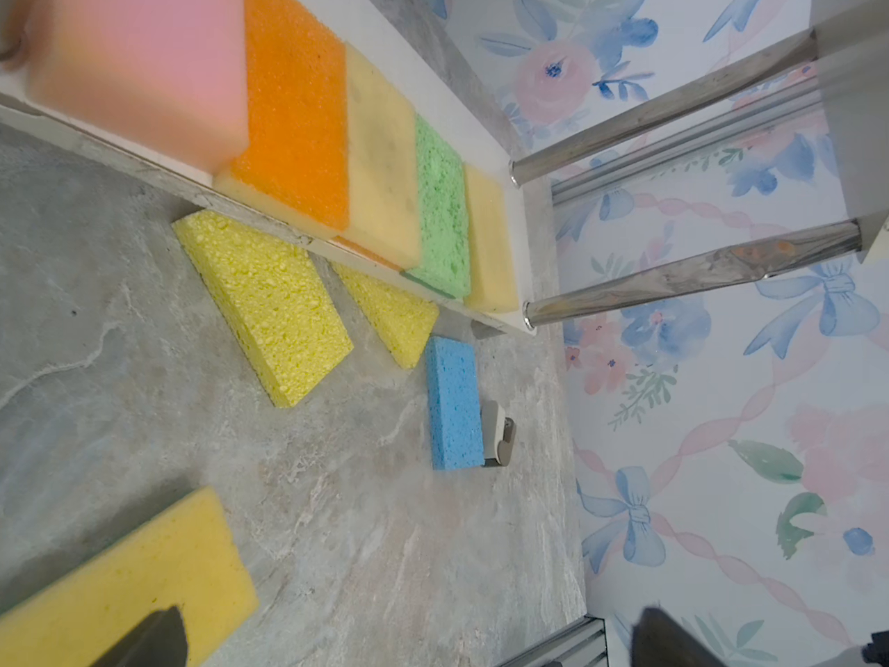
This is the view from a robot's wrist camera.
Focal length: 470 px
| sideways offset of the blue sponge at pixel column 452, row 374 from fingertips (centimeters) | right: 4.5 |
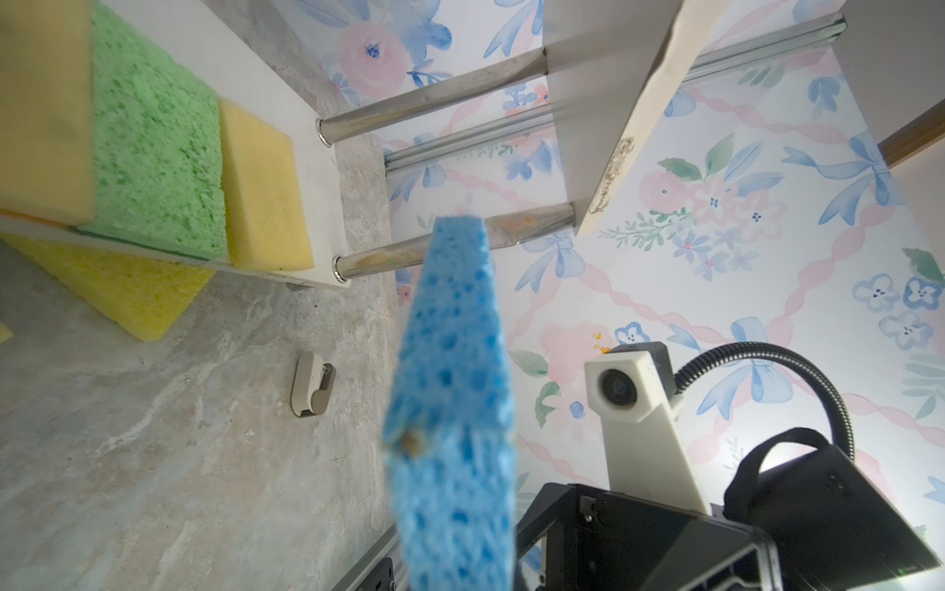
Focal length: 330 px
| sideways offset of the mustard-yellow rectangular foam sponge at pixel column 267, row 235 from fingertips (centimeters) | left: 15.4 |
